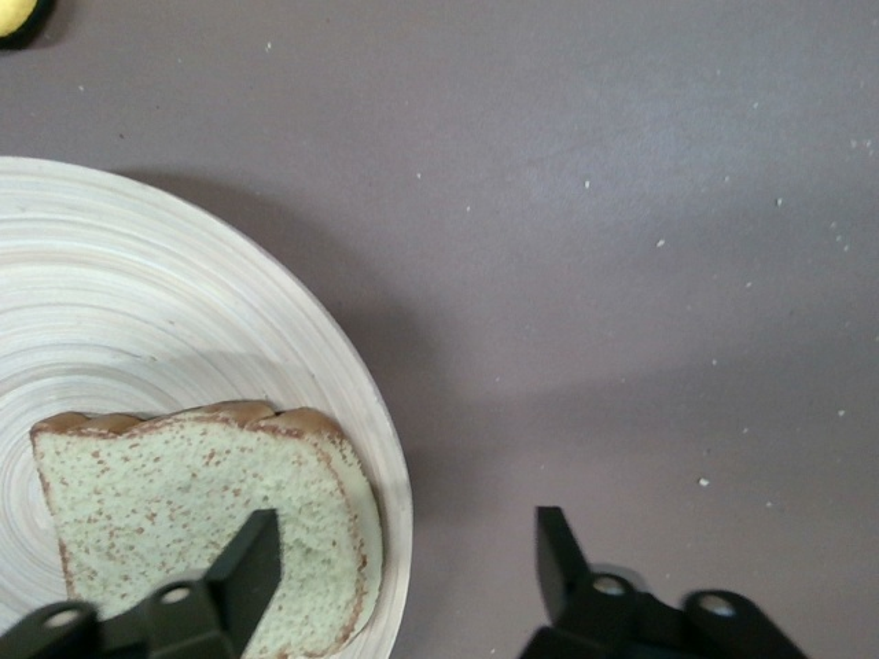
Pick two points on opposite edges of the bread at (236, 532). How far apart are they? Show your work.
Physical size ≈ 13.9 cm
Endpoints: (59, 545), (381, 522)
Size in pixels = √((381 − 59)² + (545 − 522)²) = 323 px
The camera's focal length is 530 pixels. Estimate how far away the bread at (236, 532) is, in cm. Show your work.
Distance = focal length × physical size / size in pixels = 530 × 13.9 / 323 = 22.8 cm
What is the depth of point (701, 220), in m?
0.241
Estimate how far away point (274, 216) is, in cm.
23.9
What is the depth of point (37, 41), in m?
0.229
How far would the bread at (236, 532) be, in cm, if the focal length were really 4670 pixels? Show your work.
Distance = focal length × physical size / size in pixels = 4670 × 13.9 / 323 = 201.0 cm
